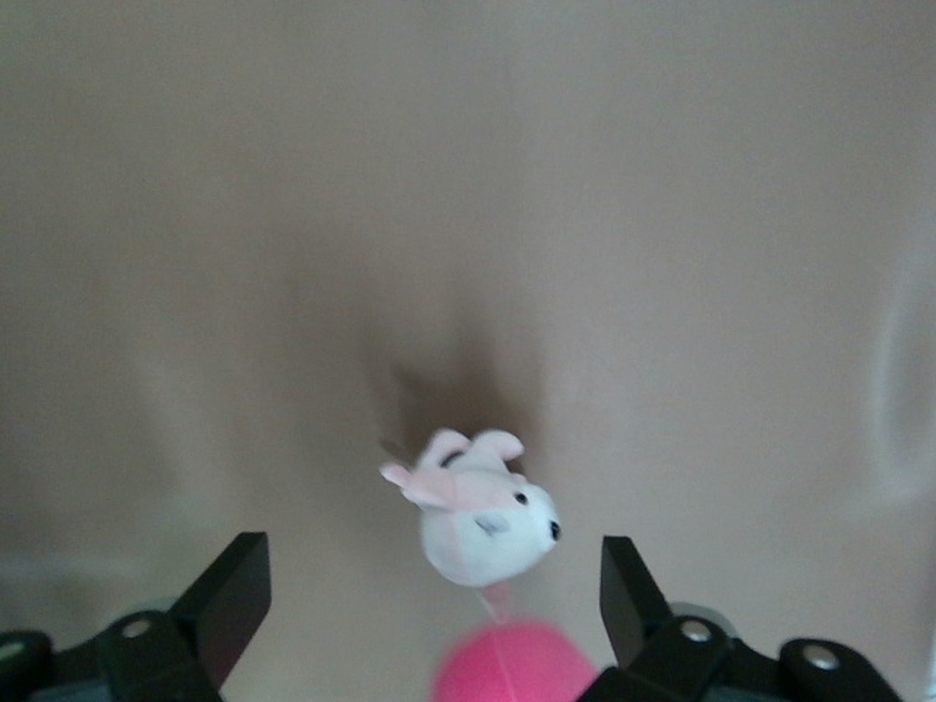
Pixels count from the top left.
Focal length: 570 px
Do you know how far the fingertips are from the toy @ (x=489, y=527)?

33 centimeters

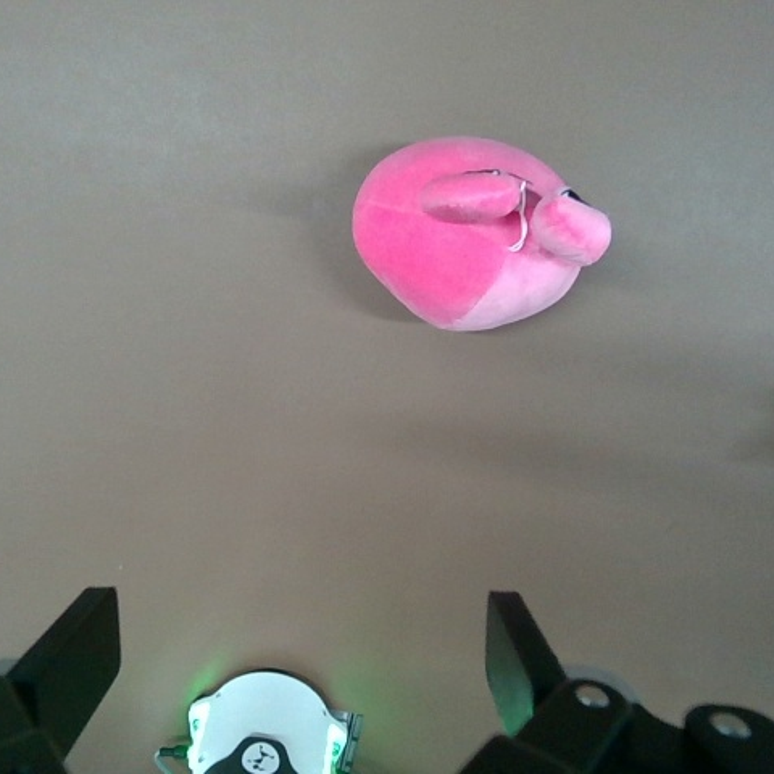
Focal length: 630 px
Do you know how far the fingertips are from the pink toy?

32 centimeters

